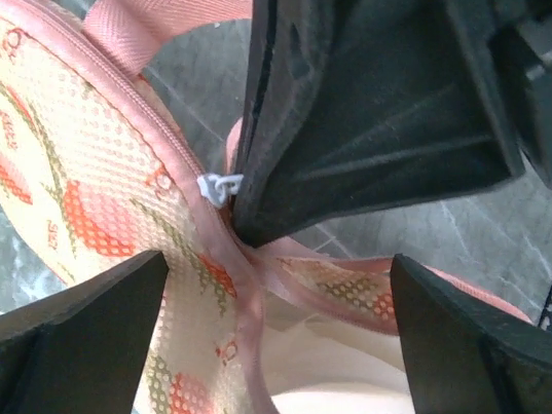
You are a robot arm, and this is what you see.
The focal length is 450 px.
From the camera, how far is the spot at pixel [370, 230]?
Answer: 266 millimetres.
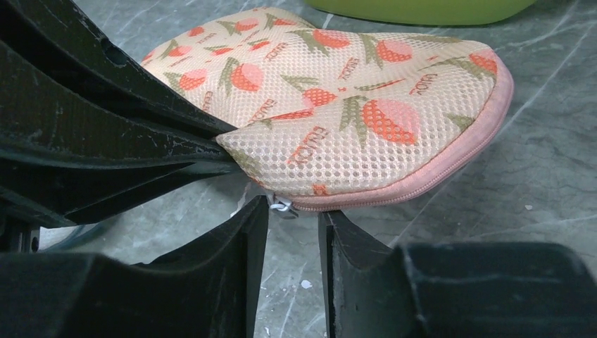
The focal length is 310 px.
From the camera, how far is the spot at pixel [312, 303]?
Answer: 233 millimetres.
